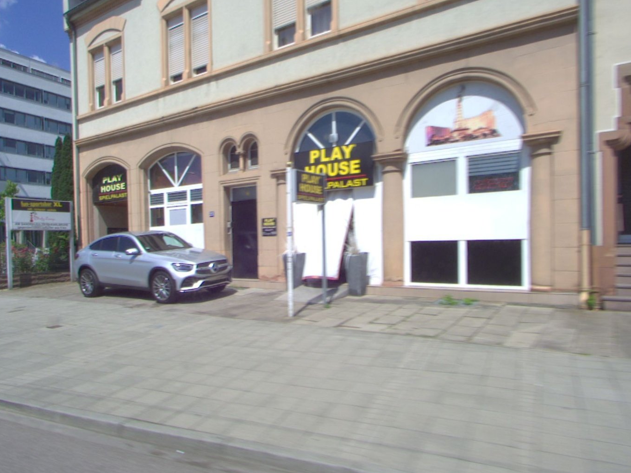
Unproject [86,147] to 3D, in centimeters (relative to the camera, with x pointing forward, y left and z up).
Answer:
(1616, 836, 312)

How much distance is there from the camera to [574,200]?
26.9 feet

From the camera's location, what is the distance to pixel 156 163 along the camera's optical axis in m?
14.5

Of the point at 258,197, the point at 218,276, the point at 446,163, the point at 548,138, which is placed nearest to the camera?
the point at 548,138

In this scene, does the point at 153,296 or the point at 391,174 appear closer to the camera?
the point at 391,174

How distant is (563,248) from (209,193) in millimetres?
8760

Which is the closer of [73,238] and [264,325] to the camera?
[264,325]

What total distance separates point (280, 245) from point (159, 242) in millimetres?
3406

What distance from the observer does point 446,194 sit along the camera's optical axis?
9.58 m

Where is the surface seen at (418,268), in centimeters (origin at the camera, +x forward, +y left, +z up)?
(982, -216, -66)

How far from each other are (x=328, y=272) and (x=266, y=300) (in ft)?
4.91

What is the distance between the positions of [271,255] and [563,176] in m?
6.54

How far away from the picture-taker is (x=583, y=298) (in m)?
8.01

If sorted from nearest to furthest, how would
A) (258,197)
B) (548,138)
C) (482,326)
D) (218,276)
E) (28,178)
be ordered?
(482,326)
(548,138)
(218,276)
(258,197)
(28,178)

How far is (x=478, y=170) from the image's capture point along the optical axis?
9.27 metres

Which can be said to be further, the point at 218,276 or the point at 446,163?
the point at 218,276

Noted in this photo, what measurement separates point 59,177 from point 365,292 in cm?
1305

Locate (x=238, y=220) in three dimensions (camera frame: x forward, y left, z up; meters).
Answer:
(12.62, 2.18, 0.43)

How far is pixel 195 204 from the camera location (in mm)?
13826

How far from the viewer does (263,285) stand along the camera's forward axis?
38.2 ft

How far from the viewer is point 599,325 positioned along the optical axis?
22.1 feet

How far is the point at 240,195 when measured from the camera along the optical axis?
41.5 feet

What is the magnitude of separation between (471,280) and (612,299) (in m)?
2.26
